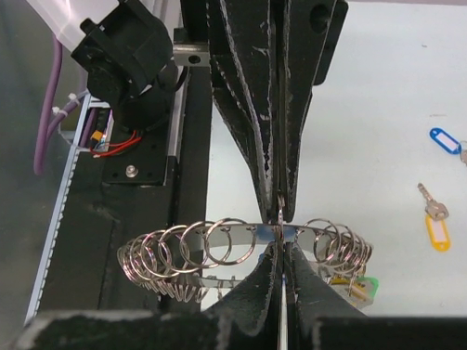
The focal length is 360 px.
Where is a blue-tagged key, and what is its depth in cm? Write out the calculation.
Pixel: (438, 136)
Endpoints: (432, 130), (459, 152)
Span in pixels = √((459 - 432)² + (152 - 130)²) = 35 px
Real span ≈ 4.6 cm
Depth = focal length × real span / span in pixels = 360 × 4.6 / 35 = 47.3 cm
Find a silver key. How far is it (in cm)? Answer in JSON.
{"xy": [436, 210], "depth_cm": 43.8}
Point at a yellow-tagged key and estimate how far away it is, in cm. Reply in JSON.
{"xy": [436, 228], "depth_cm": 42.7}
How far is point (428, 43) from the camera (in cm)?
56.6
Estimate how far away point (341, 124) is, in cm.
48.6
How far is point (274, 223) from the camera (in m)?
0.157
